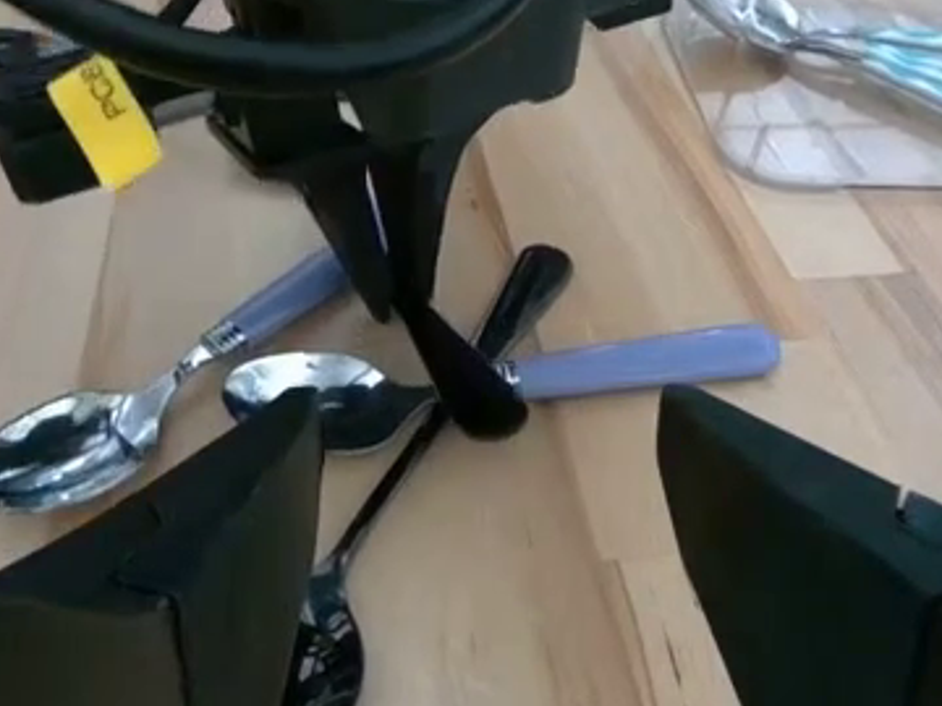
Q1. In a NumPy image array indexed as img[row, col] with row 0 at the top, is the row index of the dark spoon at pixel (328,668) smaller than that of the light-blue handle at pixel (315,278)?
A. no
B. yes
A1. A

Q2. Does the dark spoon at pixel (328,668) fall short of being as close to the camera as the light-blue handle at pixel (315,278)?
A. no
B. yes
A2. A

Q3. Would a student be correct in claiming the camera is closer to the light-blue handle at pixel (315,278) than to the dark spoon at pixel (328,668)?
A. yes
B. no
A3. B

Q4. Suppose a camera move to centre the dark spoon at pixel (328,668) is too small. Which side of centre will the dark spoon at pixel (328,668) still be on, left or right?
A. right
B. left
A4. B

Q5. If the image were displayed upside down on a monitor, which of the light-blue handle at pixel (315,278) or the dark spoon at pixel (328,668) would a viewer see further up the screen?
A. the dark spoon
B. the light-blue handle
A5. A

